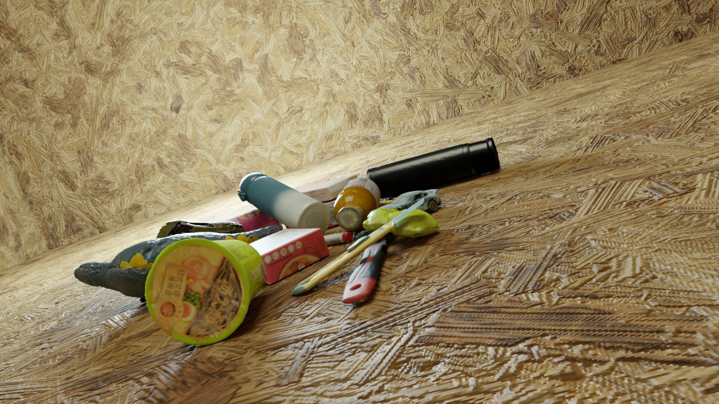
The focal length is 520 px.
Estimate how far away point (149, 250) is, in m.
0.766
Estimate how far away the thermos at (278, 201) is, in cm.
90.0
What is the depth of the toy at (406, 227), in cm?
67.7
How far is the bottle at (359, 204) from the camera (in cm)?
85.1
